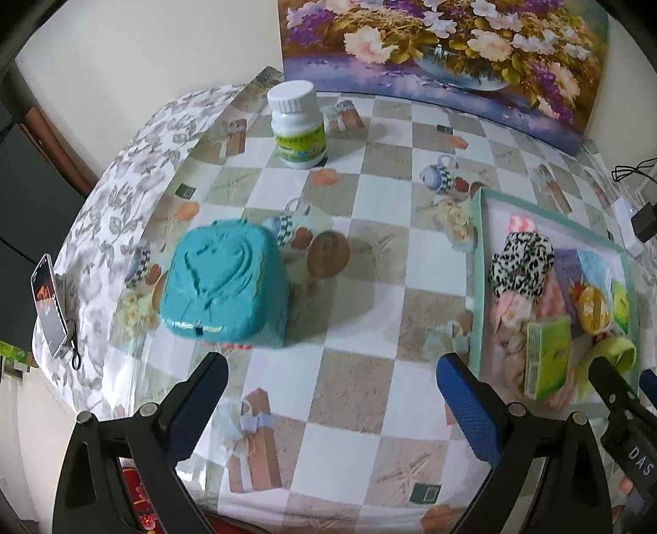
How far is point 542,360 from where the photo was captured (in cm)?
13.9

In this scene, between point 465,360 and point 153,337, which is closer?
point 465,360

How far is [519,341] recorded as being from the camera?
0.545ft

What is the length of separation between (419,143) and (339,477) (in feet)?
1.308

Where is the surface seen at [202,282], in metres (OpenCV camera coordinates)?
(-0.080, 0.009, 0.152)

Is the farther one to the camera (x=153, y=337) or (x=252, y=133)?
(x=252, y=133)

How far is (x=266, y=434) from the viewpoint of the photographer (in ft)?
0.607

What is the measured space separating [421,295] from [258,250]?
15.3 cm

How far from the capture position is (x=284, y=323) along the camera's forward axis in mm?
216

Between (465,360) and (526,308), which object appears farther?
(465,360)

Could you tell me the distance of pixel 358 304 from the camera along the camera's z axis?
0.231 metres

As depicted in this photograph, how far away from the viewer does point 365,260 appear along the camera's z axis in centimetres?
25.0

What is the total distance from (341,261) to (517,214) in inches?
8.76

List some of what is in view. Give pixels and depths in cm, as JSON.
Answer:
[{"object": "desk", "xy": [374, 288], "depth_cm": 23.7}]

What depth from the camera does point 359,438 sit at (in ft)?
0.588

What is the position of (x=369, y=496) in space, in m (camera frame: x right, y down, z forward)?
(0.034, 0.189, 0.150)

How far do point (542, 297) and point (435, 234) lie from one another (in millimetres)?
133

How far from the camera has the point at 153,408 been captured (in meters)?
0.062
